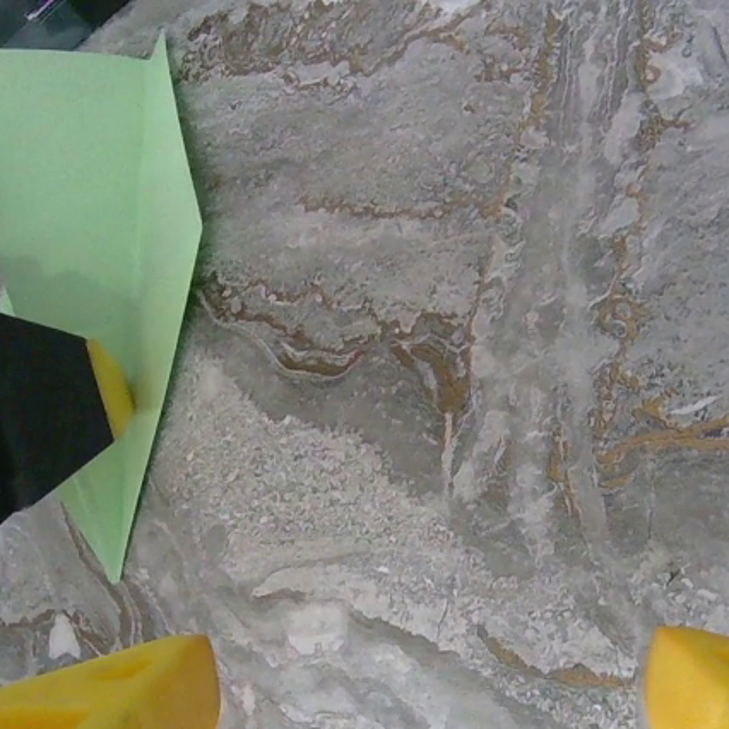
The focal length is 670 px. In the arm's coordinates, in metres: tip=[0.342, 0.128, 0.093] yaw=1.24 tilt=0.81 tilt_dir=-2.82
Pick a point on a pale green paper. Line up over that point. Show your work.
Pale green paper: at (67, 137)
Spot straight below the gripper: (605, 605)
Gap right in the image: about -0.204 m
Gap up in the image: about 0.181 m
Image right, in the arm's axes = (cos(yaw), sin(yaw)) = (cos(1.24), sin(1.24)) = (0.325, 0.946)
Image up, in the arm's axes = (-sin(yaw), cos(yaw)) = (-0.946, 0.325)
Move = gap right * image right + gap up * image up = -0.204 * (0.325, 0.946) + 0.181 * (-0.946, 0.325) = (-0.238, -0.134) m
Goal = tip + move = (0.342, 0.128) + (-0.238, -0.134) = (0.104, -0.006) m
Distance to move = sqrt((-0.238)^2 + (-0.134)^2) = 0.273 m
Lined up before the move (within 0.02 m)? 0.273 >= 0.02, so no
